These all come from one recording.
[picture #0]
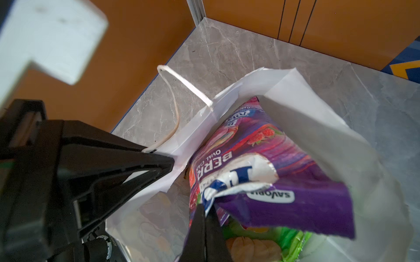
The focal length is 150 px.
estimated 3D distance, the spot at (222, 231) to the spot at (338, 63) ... 20 inches.
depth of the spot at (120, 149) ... 4 inches.
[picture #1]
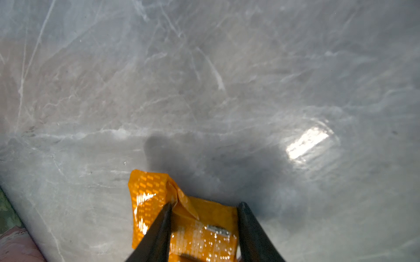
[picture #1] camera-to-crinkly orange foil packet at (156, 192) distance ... 3 inches.
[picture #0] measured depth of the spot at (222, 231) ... 3 inches.
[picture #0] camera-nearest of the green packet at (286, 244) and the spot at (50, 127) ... The spot at (50, 127).
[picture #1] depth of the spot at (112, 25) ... 4 inches.
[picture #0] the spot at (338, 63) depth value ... 16 inches.
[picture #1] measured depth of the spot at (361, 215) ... 3 inches.
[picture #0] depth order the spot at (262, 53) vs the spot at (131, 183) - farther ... The spot at (262, 53).
